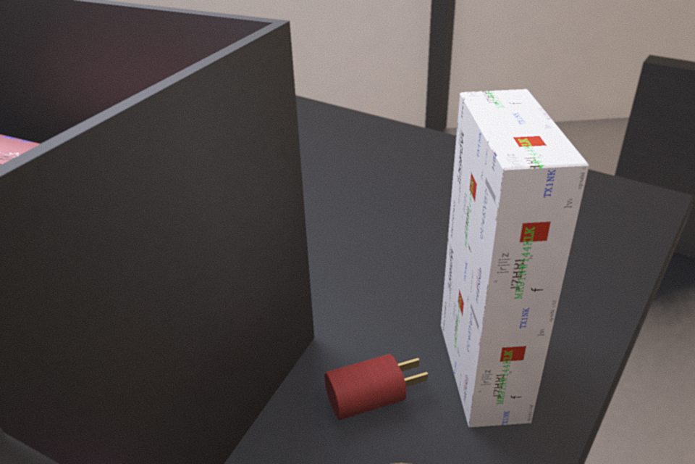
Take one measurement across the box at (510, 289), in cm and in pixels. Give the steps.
Physical span ≈ 19.4 cm
Edge pixels: (499, 424), (527, 90)
Span in the image = sqrt((527 - 499)^2 + (424 - 90)^2) = 335 px
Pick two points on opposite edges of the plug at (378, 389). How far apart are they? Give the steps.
Physical span ≈ 2.9 cm
Edge pixels: (370, 360), (384, 406)
Span in the image = sqrt((384 - 370)^2 + (406 - 360)^2) = 48 px
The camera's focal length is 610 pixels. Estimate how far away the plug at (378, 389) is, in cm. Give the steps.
Distance = focal length * physical span / span in the image = 610 * 2.9 / 48 = 36.9 cm
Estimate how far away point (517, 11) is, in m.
2.580
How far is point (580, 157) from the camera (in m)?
0.272
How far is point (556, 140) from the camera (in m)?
0.286
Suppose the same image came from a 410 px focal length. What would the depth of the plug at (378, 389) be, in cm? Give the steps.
Distance = focal length * physical span / span in the image = 410 * 2.9 / 48 = 24.8 cm
